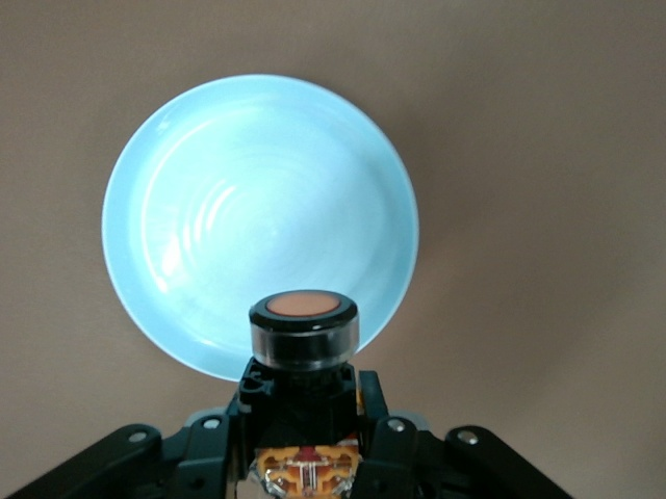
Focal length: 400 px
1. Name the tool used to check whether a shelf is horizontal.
A spirit level
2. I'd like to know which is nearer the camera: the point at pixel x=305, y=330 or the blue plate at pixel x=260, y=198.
the point at pixel x=305, y=330
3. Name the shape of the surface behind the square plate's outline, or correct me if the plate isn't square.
The plate is round, not square.
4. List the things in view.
Plate, small round object, black gripper
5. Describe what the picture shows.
A black gripper holds a small round object with an orange-brown top above a light blue plate on a plain brownish surface.
